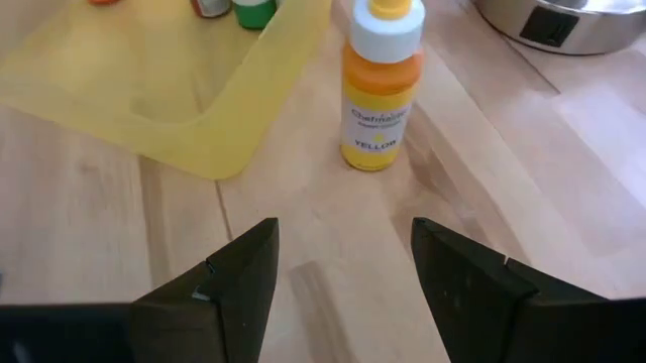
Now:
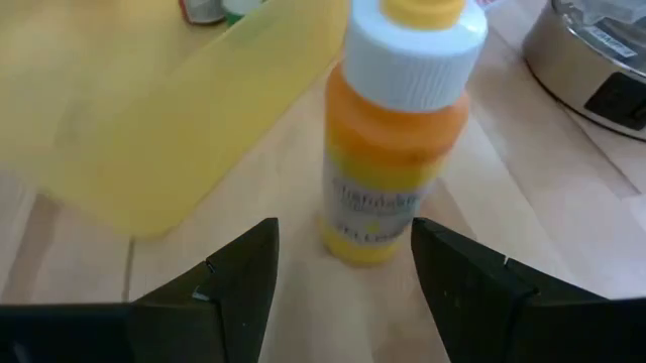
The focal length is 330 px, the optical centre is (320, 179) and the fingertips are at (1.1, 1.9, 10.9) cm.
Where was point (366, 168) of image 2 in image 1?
[371, 98]
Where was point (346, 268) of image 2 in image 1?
[364, 174]
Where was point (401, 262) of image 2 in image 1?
[400, 163]
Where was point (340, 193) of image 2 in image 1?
[357, 117]
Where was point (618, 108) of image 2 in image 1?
[542, 33]
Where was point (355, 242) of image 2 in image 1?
[369, 151]
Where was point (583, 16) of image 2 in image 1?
out of view
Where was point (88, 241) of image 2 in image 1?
[187, 189]
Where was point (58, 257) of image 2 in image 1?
[172, 203]
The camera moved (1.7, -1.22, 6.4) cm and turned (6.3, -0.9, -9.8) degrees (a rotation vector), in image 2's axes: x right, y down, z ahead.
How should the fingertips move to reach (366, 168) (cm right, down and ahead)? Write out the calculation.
Same point in image 1: (371, 98)
Lens distortion: small
With the camera's turn undone = (371, 98) rotated by (-6.3, 0.9, 9.8) degrees = (385, 145)
Parallax in y = 145 - 168 = -23 px
Pixels from centre = 145 - 179 = -34 px
Depth = (focal length * move down - pixels from centre * move ahead) / parallax = (330 * (-1.22) - (-34) * 6.4) / (-23) = (-402.6 - (-217.6)) / (-23) = -185 / (-23) = 8.0 cm
Right of the camera = (x - centre x) * depth / focal length = (366 - 320) * 8.0 / 330 = 1.1 cm
Down from the camera = (y - centre y) * depth / focal length = (168 - 179) * 8.0 / 330 = -0.3 cm
From the fingertips = (right, down, depth) - fingertips = (1.1, -0.3, 8.0) - (1.1, 1.9, 10.9) = (0.0, -2.2, -2.9) cm
Would closing now pinch that exact spot? no
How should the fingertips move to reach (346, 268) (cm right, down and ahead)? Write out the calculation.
Same point in image 1: (364, 174)
Lens distortion: small
With the camera's turn undone = (364, 174) rotated by (-6.3, 0.9, 9.8) degrees = (367, 218)
Parallax in y = 218 - 268 = -50 px
Pixels from centre = 218 - 179 = 39 px
Depth = (focal length * move down - pixels from centre * move ahead) / parallax = (330 * (-1.22) - 39 * 6.4) / (-50) = (-402.6 - 249.6) / (-50) = -652.2 / (-50) = 13.0 cm
Right of the camera = (x - centre x) * depth / focal length = (346 - 320) * 13.0 / 330 = 1.0 cm
Down from the camera = (y - centre y) * depth / focal length = (268 - 179) * 13.0 / 330 = 3.5 cm
From the fingertips = (right, down, depth) - fingertips = (1.0, 3.5, 13.0) - (1.1, 1.9, 10.9) = (-0.1, 1.6, 2.1) cm
Would closing now pinch that exact spot? no
